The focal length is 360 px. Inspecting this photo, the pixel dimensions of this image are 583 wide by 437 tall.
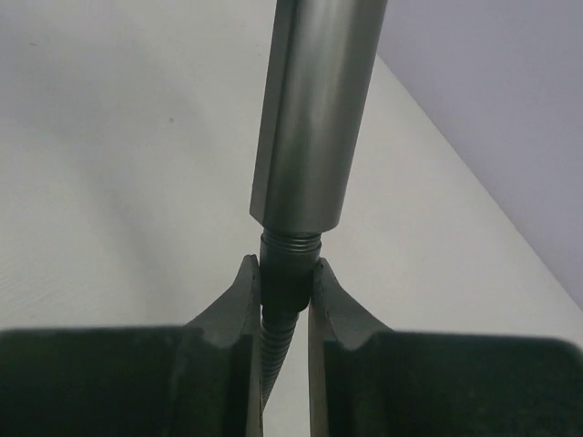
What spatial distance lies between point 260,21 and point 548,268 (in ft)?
2.111

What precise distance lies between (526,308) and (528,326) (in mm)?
29

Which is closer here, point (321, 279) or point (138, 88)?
point (321, 279)

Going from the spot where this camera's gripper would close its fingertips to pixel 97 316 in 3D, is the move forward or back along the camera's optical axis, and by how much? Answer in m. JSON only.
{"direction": "forward", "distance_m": 0.111}

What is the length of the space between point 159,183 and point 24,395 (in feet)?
1.040

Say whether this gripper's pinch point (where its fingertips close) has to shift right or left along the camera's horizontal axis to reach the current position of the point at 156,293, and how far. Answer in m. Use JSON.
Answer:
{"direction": "left", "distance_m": 0.109}

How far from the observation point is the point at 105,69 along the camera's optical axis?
35.0 cm

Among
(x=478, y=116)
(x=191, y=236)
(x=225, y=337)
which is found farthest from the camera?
(x=478, y=116)

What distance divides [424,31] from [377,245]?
1.368ft

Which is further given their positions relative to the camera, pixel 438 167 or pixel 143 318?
pixel 438 167

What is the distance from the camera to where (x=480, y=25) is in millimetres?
551

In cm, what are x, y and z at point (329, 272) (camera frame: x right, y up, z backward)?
(1.3, -1.7, -12.3)

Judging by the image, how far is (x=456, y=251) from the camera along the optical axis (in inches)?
20.17

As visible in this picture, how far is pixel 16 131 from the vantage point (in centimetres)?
28.5

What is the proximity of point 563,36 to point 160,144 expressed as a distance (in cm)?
56.1

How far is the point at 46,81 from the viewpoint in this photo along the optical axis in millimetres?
316

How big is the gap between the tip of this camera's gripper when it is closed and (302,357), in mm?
206

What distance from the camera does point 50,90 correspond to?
313mm

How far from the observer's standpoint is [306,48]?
0.319ft

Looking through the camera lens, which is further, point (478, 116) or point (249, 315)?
point (478, 116)

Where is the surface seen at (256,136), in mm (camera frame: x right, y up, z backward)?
(-42, 101, -411)

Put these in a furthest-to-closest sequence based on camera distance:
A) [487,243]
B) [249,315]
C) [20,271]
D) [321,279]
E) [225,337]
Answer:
[487,243]
[20,271]
[321,279]
[249,315]
[225,337]

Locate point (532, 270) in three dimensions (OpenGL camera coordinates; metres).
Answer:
(0.409, -0.081, -0.600)

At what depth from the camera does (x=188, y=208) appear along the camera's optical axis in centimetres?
33.1

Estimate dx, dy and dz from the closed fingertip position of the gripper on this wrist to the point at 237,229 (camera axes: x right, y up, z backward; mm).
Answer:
(-53, 11, -198)

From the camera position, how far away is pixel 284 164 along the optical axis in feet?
0.360

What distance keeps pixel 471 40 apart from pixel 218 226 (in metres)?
0.520
